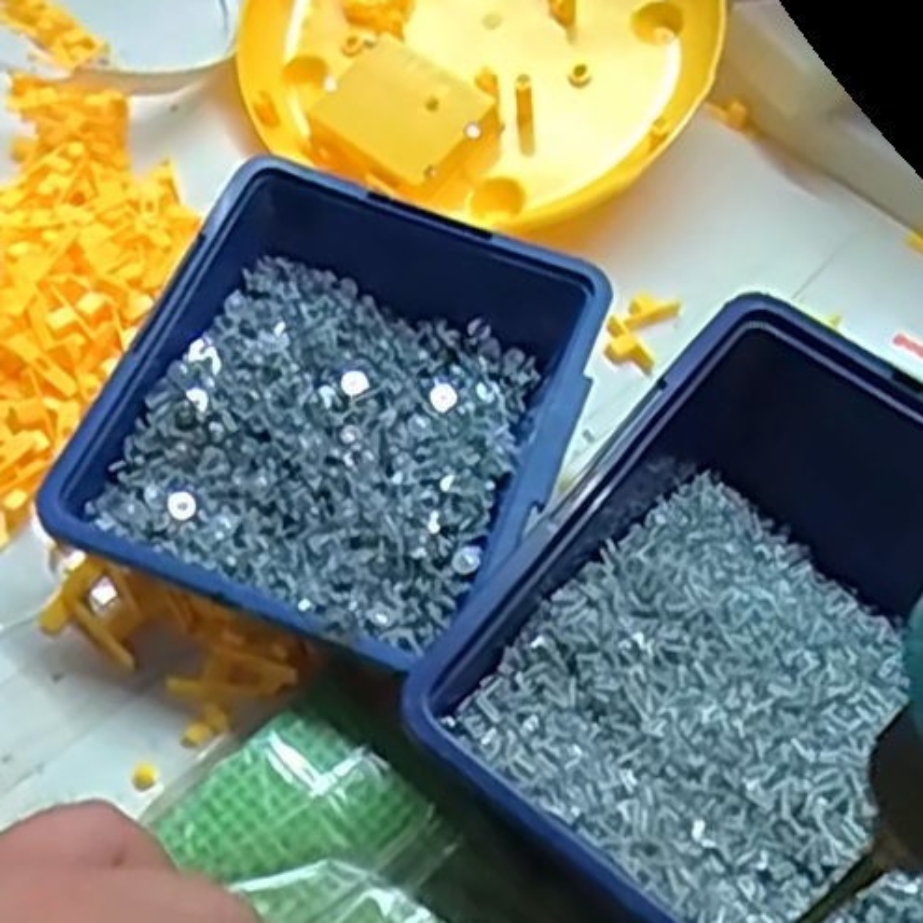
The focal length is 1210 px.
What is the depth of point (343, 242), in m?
0.328
